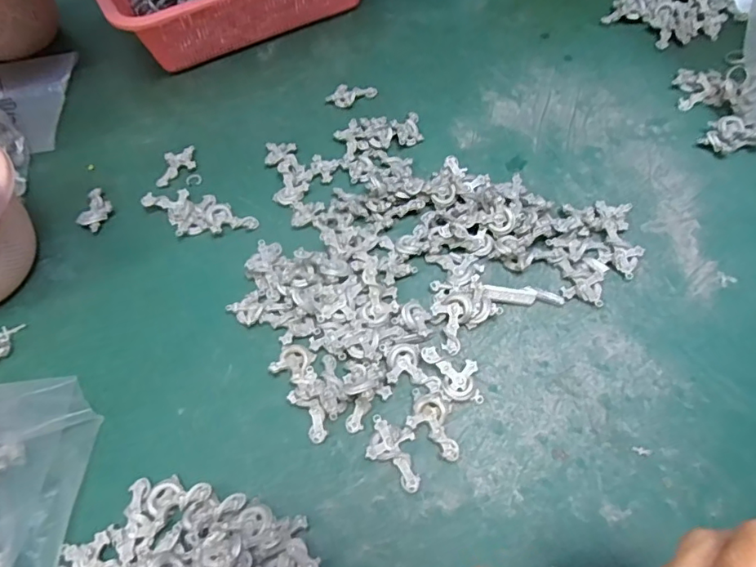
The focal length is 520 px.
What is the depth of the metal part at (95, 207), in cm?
47.0
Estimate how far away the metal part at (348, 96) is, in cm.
53.8
